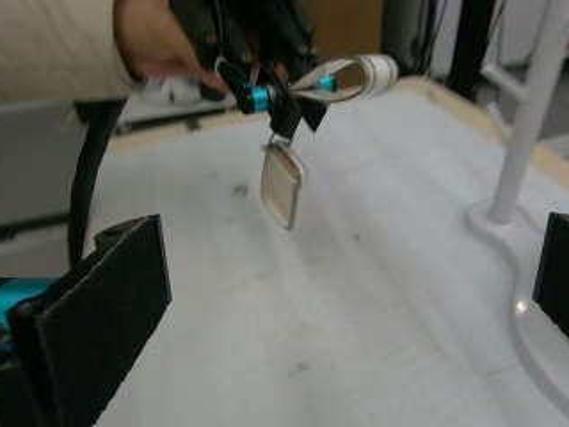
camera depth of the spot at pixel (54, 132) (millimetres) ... 2193
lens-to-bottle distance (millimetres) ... No bottle in this image.
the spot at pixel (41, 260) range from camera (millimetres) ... 1288
